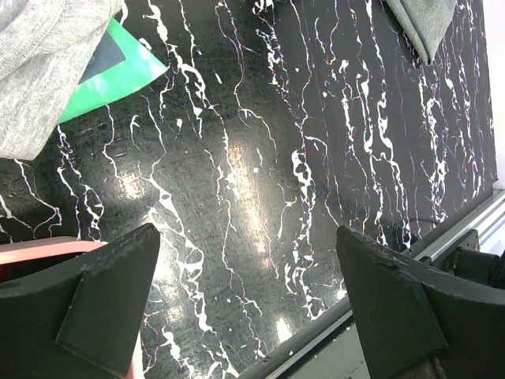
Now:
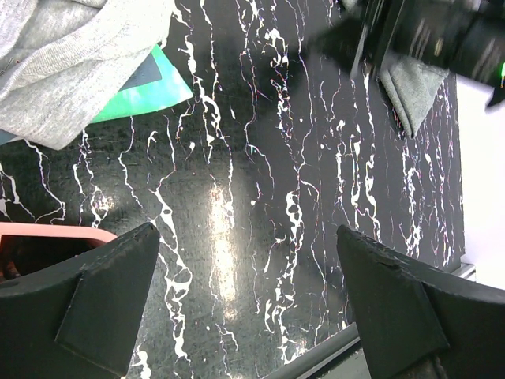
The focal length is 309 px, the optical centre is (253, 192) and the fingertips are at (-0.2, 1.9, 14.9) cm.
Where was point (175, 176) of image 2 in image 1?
[167, 159]
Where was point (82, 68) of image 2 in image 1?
[30, 67]
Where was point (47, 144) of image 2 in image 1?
[18, 156]
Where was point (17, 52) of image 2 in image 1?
out of view
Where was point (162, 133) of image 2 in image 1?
[144, 116]
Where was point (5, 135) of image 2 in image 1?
out of view
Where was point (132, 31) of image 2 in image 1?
[77, 10]
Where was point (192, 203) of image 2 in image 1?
[190, 183]
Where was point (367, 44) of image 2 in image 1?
out of view
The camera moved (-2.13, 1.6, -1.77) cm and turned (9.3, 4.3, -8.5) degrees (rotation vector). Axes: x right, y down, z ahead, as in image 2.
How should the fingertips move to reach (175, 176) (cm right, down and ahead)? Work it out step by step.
In image 1: (167, 159)
Lens distortion: small
With the camera's turn undone = (167, 159) rotated by (-9.3, -4.3, 8.5) degrees = (144, 195)
Shift in x = 144 - 175 = -31 px
Pixels from centre = 144 - 253 = -109 px
Depth = (focal length * move right - pixels from centre * move ahead) / shift = (309 * (-2.13) - (-109) * (-1.77)) / (-31) = (-658.17 - 192.93) / (-31) = -851.1 / (-31) = 27.5 cm
Right of the camera = (x - centre x) * depth / focal length = (175 - 253) * 27.5 / 309 = -6.9 cm
Down from the camera = (y - centre y) * depth / focal length = (176 - 192) * 27.5 / 309 = -1.4 cm
Offset = (right, down, depth) - fingertips = (-6.9, -1.4, 27.5) - (-0.2, 1.9, 14.9) = (-6.7, -3.3, 12.6) cm
Between the fingers? no
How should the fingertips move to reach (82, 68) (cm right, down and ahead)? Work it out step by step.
In image 1: (30, 67)
Lens distortion: small
With the camera's turn undone = (30, 67) rotated by (-9.3, -4.3, 8.5) degrees = (25, 85)
Shift in x = 25 - 82 = -57 px
Pixels from centre = 25 - 253 = -228 px
Depth = (focal length * move right - pixels from centre * move ahead) / shift = (309 * (-2.13) - (-228) * (-1.77)) / (-57) = (-658.17 - 403.56) / (-57) = -1061.73 / (-57) = 18.6 cm
Right of the camera ≈ -10.5 cm
Down from the camera ≈ -7.6 cm
Offset = (right, down, depth) - fingertips = (-10.5, -7.6, 18.6) - (-0.2, 1.9, 14.9) = (-10.3, -9.5, 3.7) cm
Between the fingers? no
